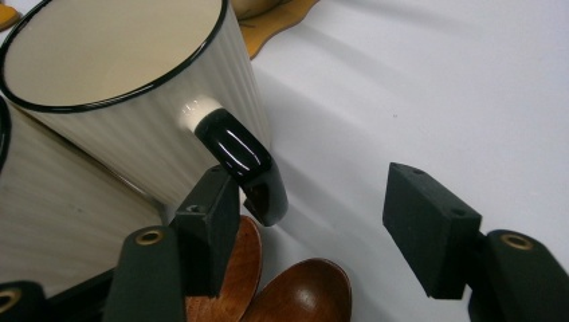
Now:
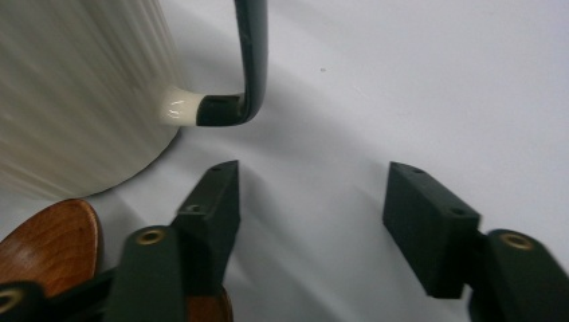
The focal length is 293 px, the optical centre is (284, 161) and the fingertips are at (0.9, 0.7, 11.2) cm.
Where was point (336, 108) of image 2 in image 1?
[407, 145]
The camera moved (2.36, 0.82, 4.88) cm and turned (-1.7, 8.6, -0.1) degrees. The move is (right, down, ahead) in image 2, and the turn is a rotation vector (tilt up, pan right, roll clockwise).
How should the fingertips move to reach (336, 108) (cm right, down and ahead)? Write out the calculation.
Match in image 1: (407, 145)
Lens distortion: small
With the camera's turn undone = (407, 145) rotated by (1.7, -8.6, 0.1) degrees = (358, 137)
Disparity in y = 137 - 108 = 29 px
Pixels from centre = 137 - 161 = -24 px
Depth = (focal length * move down - pixels from centre * move ahead) / disparity = (293 * 0.82 - (-24) * 4.88) / 29 = (240.26 - (-117.12)) / 29 = 357.38 / 29 = 12.3 cm
Right of the camera = (x - centre x) * depth / focal length = (336 - 284) * 12.3 / 293 = 2.2 cm
Down from the camera = (y - centre y) * depth / focal length = (108 - 161) * 12.3 / 293 = -2.2 cm
Offset = (right, down, depth) - fingertips = (2.2, -2.2, 12.3) - (0.9, 0.7, 11.2) = (1.3, -2.9, 1.1) cm
Between the fingers? no
